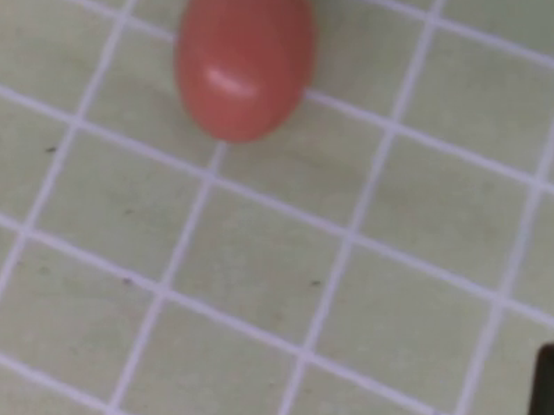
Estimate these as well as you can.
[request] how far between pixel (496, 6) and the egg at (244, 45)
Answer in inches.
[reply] distance from pixel (496, 6) to the egg at (244, 45) is roughly 3.7 in
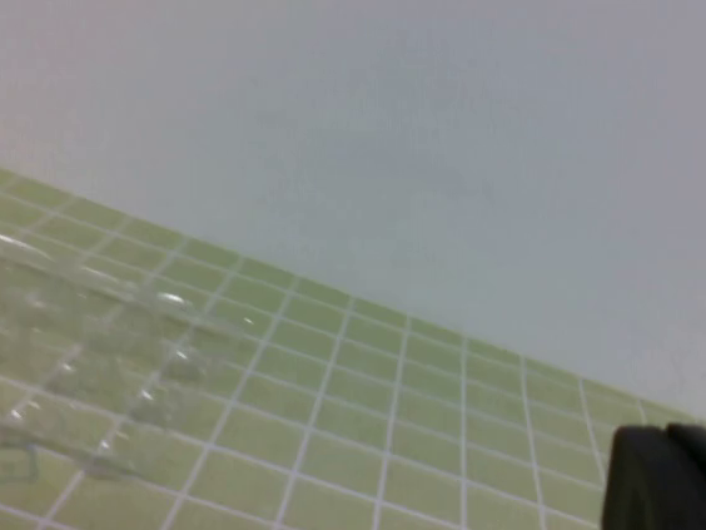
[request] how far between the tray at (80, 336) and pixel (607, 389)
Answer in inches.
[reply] distance from the tray at (80, 336) to pixel (607, 389) is roughly 15.8 in
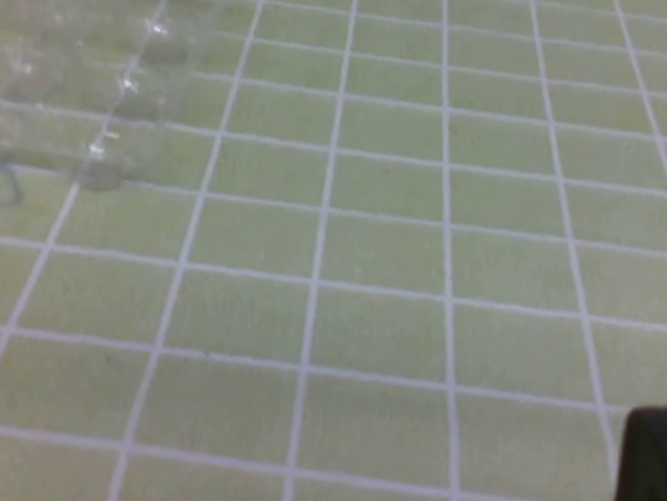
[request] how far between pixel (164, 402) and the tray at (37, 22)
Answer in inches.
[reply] distance from pixel (164, 402) to the tray at (37, 22) is roughly 8.9 in
